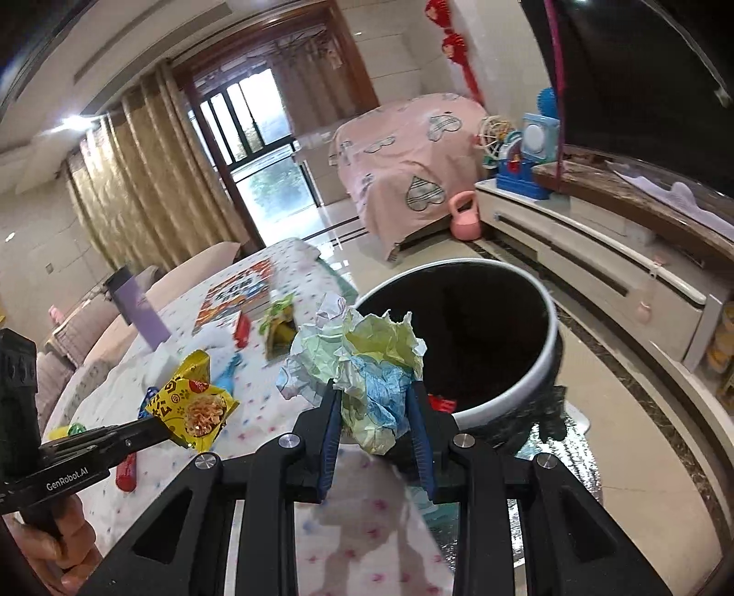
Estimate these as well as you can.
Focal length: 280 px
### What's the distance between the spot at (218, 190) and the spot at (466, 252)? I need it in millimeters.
1931

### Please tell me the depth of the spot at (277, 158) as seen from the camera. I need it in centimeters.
316.5

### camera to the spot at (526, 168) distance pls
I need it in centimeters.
85.4

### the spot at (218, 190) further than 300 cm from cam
No

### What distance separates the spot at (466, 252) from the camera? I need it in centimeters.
134.9

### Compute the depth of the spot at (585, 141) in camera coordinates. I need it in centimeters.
62.1

